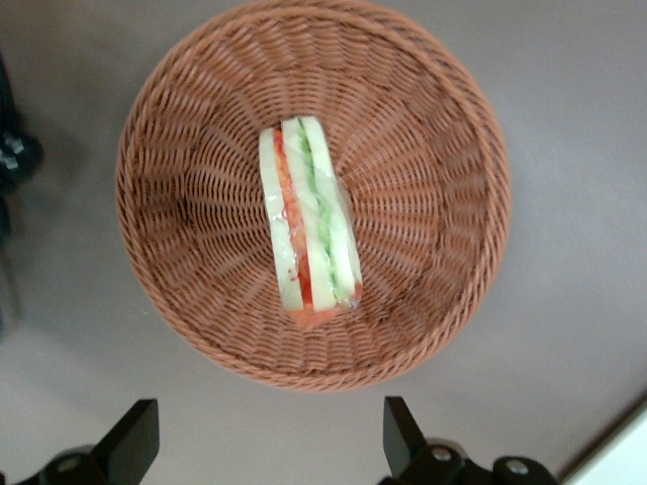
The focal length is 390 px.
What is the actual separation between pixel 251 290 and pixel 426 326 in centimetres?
15.6

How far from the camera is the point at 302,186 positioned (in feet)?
0.874

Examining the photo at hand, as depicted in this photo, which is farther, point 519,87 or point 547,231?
point 547,231

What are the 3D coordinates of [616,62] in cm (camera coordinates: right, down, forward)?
(21.2, -13.6, 28.6)

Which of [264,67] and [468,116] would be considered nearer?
[468,116]

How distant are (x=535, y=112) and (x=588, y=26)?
0.065 metres

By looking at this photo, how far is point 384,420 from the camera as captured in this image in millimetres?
144

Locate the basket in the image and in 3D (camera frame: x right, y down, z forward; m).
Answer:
[446, 122], at (0.087, -0.090, 0.282)

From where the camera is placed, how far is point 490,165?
0.863 feet

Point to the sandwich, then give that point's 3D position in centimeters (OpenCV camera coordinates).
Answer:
[306, 223], at (-1.2, -1.5, 25.1)

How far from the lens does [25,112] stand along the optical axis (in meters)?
0.347

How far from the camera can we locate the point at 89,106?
0.339m

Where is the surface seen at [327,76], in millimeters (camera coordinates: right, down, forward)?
(1, -133, 304)

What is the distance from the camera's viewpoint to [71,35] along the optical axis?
0.325m

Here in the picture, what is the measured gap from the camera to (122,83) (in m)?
0.331

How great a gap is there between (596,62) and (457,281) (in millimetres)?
191

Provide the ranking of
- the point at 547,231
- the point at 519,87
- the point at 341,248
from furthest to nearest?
the point at 547,231 → the point at 519,87 → the point at 341,248

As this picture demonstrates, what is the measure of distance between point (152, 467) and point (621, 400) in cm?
48.9

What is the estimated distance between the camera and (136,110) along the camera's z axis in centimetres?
28.0
